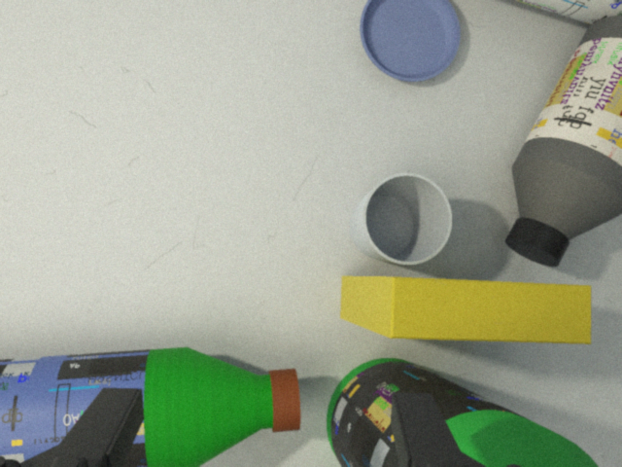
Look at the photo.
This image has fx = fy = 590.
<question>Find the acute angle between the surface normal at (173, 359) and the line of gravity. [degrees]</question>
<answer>62</answer>
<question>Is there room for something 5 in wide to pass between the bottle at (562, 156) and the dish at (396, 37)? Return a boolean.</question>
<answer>False</answer>
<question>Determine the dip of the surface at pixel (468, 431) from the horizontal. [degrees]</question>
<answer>90</answer>
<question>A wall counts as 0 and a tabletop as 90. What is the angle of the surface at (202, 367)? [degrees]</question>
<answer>29</answer>
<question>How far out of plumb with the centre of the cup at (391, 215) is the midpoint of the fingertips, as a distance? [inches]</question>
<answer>4</answer>
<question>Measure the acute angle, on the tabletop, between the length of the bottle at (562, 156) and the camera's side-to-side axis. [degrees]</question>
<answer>59</answer>
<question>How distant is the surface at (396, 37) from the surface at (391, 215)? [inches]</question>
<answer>4</answer>
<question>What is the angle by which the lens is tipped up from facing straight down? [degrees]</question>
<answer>9</answer>
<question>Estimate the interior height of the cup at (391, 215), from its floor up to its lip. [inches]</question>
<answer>2</answer>
